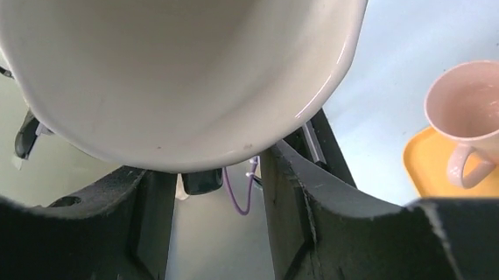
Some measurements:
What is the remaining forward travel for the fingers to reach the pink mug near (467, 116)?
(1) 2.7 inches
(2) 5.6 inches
(2)

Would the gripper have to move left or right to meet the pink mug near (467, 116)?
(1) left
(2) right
(2)

